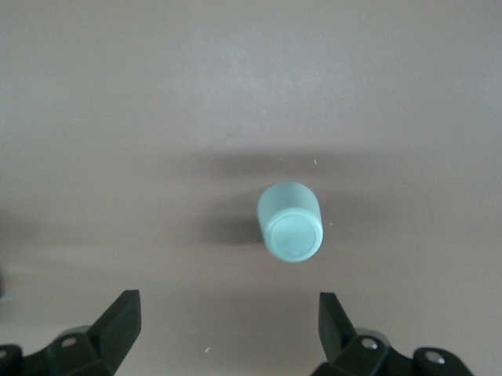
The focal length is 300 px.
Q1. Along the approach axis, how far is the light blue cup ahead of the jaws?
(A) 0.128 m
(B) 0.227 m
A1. A

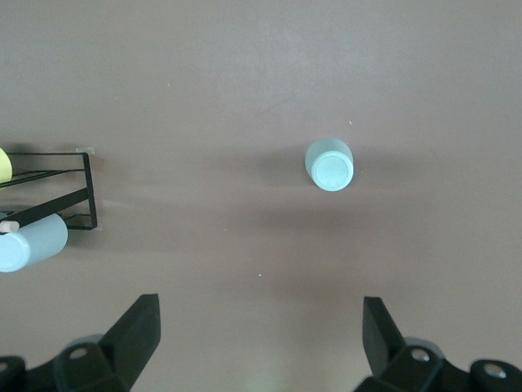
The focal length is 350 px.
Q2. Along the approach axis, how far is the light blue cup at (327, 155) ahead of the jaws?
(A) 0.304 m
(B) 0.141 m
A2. A

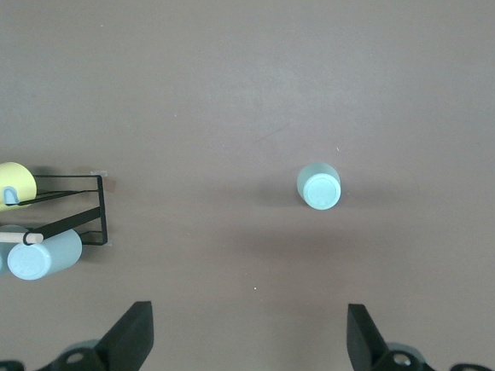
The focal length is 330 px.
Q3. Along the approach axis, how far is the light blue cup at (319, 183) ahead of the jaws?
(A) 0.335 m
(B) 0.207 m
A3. A

